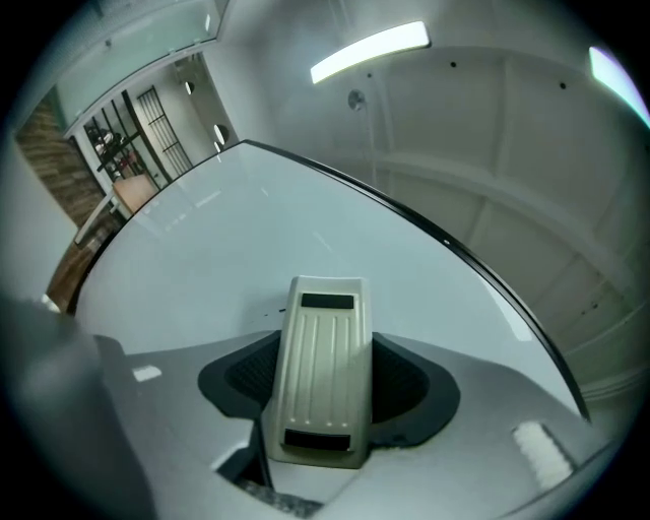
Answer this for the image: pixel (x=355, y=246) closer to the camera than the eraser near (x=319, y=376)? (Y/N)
N

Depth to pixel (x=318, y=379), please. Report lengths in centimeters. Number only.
6.7

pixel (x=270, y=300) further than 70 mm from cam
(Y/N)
Y

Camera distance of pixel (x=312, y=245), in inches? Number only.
5.9

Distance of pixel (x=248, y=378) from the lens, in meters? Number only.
0.055

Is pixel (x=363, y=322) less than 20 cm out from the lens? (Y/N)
Y

